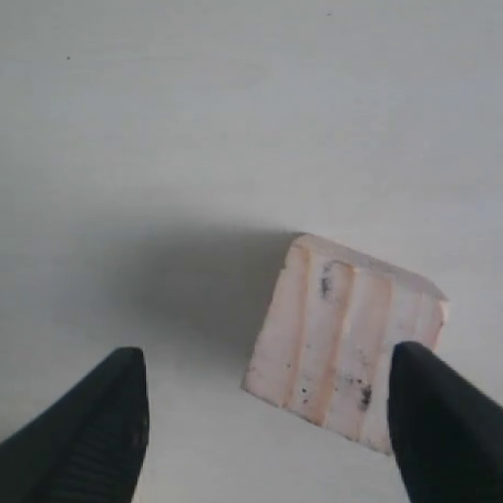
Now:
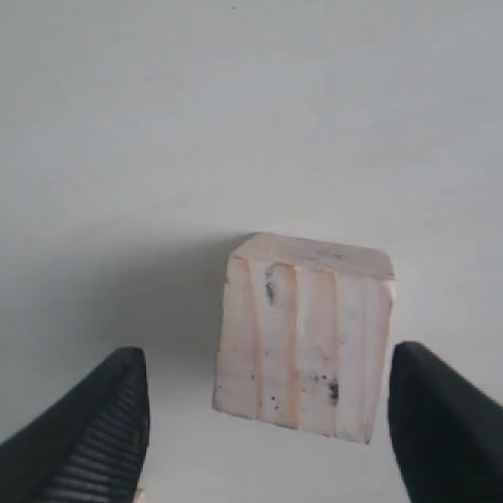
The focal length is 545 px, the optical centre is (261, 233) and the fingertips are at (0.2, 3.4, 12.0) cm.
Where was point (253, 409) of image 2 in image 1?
[281, 397]
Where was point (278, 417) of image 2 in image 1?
[305, 410]
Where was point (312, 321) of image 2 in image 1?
[359, 324]
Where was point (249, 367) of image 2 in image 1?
[287, 355]
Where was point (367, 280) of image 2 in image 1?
[423, 296]
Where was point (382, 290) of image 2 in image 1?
[436, 309]
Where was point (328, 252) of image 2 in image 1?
[381, 265]
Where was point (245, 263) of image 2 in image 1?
[305, 253]
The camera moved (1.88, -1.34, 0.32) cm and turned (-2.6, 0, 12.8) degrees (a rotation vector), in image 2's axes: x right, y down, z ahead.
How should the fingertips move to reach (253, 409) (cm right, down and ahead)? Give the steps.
Match in image 1: (281, 397)
Lens distortion: small
Corrected for the turn = (281, 397) rotated by (2.6, 0, -12.8) degrees = (313, 362)
Parallax in x = 313 - 253 = 60 px
Pixels from centre = 313 - 261 = 52 px
Depth = (focal length · move right - pixels from centre · move ahead) / parallax = (545 · 1.88 - 52 · 0.32) / 60 = (1024.6 - 16.64) / 60 = 1007.96 / 60 = 16.8 cm
Right of the camera = (x - centre x) · depth / focal length = (253 - 261) · 16.8 / 545 = -0.2 cm
Down from the camera = (y - centre y) · depth / focal length = (409 - 233) · 16.8 / 545 = 5.4 cm
Offset = (right, down, depth) - fingertips = (-0.2, 5.4, 16.8) - (0.2, 3.4, 12.0) = (-0.4, 2.0, 4.8) cm
Would closing now pinch that exact spot? no
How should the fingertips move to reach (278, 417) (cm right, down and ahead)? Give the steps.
Match in image 1: (305, 410)
Lens distortion: small
Corrected for the turn = (305, 410) rotated by (2.6, 0, -12.8) degrees = (339, 369)
Parallax in x = 339 - 278 = 61 px
Pixels from centre = 339 - 261 = 78 px
Depth = (focal length · move right - pixels from centre · move ahead) / parallax = (545 · 1.88 - 78 · 0.32) / 61 = (1024.6 - 24.96) / 61 = 999.64 / 61 = 16.4 cm
Right of the camera = (x - centre x) · depth / focal length = (278 - 261) · 16.4 / 545 = 0.5 cm
Down from the camera = (y - centre y) · depth / focal length = (417 - 233) · 16.4 / 545 = 5.5 cm
Offset = (right, down, depth) - fingertips = (0.5, 5.5, 16.4) - (0.2, 3.4, 12.0) = (0.3, 2.1, 4.4) cm
Would closing now pinch that exact spot? no
